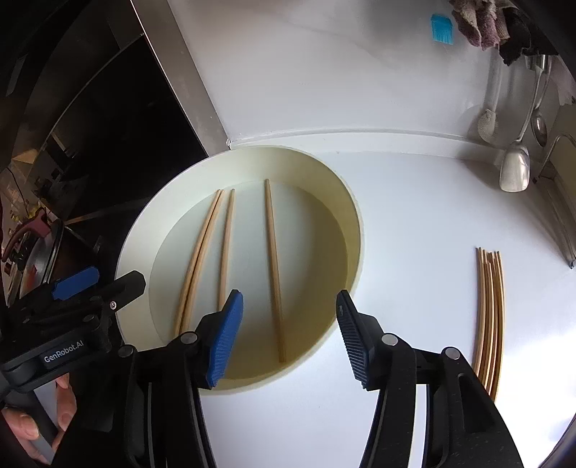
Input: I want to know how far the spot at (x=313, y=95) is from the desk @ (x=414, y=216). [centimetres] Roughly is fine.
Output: Around 23 cm.
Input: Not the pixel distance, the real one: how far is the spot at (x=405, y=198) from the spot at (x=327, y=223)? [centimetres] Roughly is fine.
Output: Approximately 13 cm.
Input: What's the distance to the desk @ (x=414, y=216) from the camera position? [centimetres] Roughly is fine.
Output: Maybe 26 cm.
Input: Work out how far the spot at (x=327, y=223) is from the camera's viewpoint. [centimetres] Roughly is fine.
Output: 25 cm from the camera.
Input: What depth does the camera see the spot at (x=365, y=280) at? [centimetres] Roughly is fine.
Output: 23 cm, roughly.
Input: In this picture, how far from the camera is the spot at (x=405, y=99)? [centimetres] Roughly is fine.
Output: The spot at (x=405, y=99) sits about 25 cm away.
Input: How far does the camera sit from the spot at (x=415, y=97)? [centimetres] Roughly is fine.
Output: The spot at (x=415, y=97) sits about 24 cm away.
